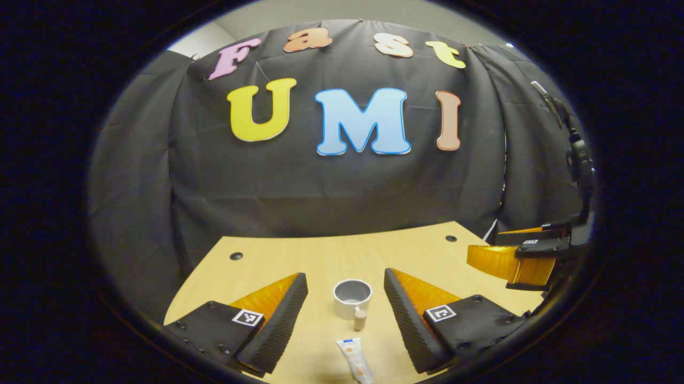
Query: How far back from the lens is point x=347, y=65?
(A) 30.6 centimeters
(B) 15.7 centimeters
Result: (A) 30.6 centimeters
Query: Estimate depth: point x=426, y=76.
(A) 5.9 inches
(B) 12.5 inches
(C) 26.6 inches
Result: (B) 12.5 inches
